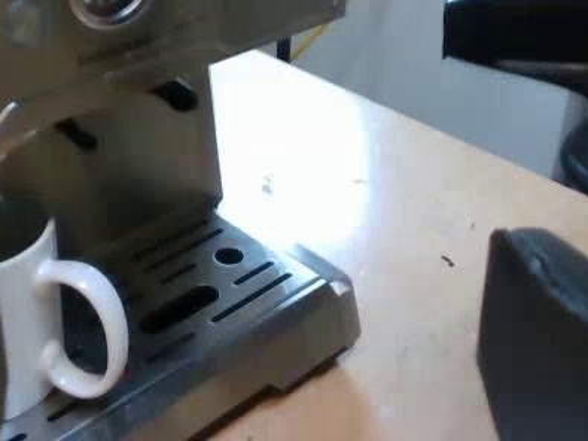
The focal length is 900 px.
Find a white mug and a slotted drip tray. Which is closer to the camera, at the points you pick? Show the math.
White mug: pixel (29, 270), depth ≈ 42.0 cm
Slotted drip tray: pixel (227, 313), depth ≈ 52.1 cm
Compare the depths: 42.0 < 52.1
Closer to the camera: white mug
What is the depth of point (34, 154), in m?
0.503
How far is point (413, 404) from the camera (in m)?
0.540
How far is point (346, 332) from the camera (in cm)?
55.6
